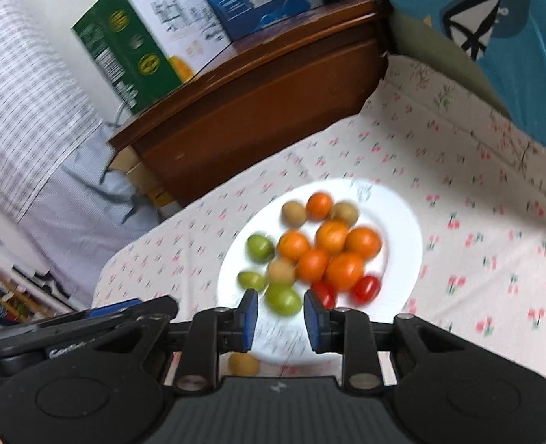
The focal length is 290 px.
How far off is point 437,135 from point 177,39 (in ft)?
1.296

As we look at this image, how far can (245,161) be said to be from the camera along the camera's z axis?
19.24 inches

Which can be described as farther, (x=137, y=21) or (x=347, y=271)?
(x=137, y=21)

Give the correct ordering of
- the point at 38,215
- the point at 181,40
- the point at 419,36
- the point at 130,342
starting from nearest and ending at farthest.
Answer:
the point at 130,342, the point at 419,36, the point at 181,40, the point at 38,215

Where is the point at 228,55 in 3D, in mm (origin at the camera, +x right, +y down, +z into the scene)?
(-72, -266, 411)

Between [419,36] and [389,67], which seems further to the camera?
[389,67]

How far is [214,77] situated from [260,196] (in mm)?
183

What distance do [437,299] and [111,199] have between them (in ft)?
2.260

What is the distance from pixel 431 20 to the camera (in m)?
0.216

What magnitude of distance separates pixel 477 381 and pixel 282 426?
4.4cm

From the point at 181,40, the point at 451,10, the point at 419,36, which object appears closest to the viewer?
the point at 451,10

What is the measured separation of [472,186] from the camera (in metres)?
0.242

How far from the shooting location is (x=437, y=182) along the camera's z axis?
0.272 meters

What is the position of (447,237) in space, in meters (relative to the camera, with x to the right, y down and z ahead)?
(0.154, 0.013, 0.226)

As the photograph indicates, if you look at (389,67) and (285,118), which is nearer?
(389,67)

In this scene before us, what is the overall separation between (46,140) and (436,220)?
748 mm

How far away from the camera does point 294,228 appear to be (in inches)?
12.61

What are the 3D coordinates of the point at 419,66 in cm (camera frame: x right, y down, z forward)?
(17.6, -19.0, 28.7)

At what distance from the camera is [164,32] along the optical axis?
34.8cm

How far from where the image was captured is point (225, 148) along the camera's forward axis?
1.540 feet

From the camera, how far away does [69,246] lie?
61.7 cm

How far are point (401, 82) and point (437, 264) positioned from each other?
25.3 centimetres

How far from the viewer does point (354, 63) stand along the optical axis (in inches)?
14.66
